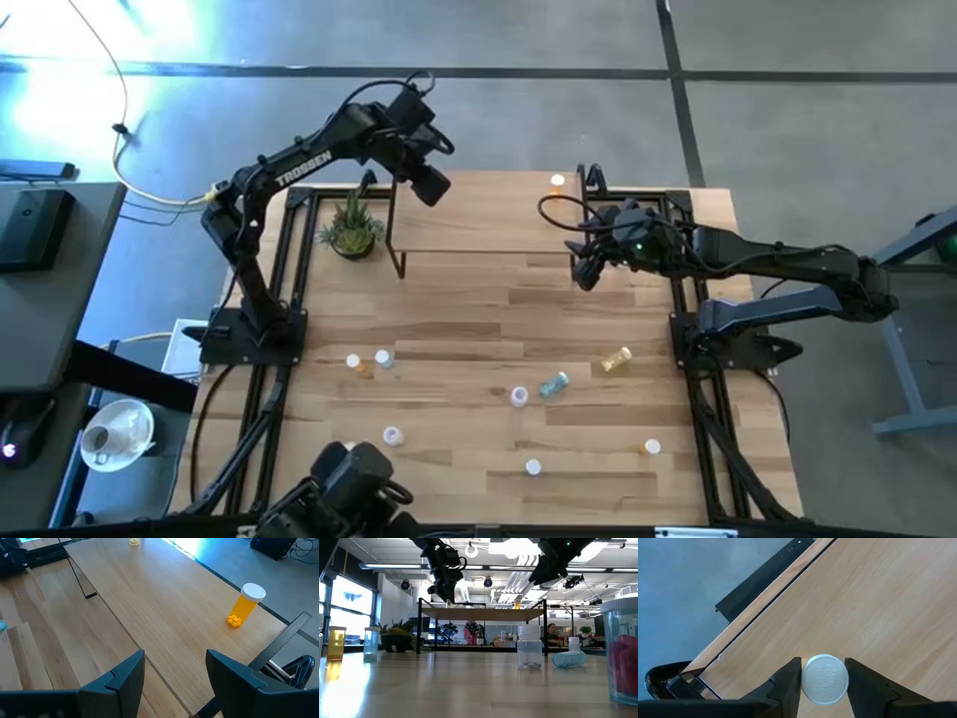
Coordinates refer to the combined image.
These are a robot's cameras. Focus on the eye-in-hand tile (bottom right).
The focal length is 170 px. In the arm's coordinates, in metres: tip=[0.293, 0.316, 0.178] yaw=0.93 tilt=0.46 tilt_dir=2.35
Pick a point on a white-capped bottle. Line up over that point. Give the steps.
White-capped bottle: at (824, 678)
Where the gripper would land: (825, 666)
Error right in the picture: about -0.004 m
Error up in the picture: about -0.005 m
Picture right, in the arm's axes = (cos(yaw), sin(yaw)) = (cos(0.93), sin(0.93)) = (0.598, 0.802)
Picture up, in the arm's axes = (-sin(yaw), cos(yaw)) = (-0.802, 0.598)
Move = error right * picture right + error up * picture up = -0.004 * (0.598, 0.802) + (-0.005) * (-0.802, 0.598) = (0.002, -0.006) m
New position = tip + move = (0.293, 0.316) + (0.002, -0.006) = (0.295, 0.310) m
Distance to move = sqrt(0.002^2 + (-0.006)^2) = 0.006 m
Lined up to begin with (within 0.02 m)? 0.006 < 0.02, so yes
